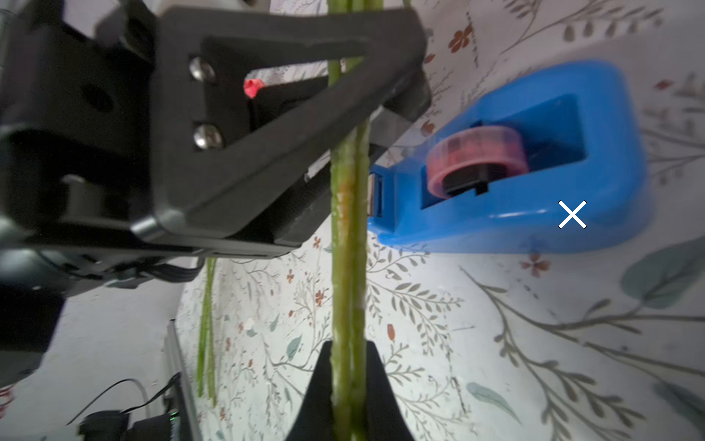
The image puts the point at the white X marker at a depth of 8 cm.
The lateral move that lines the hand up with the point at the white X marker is 7 cm right.
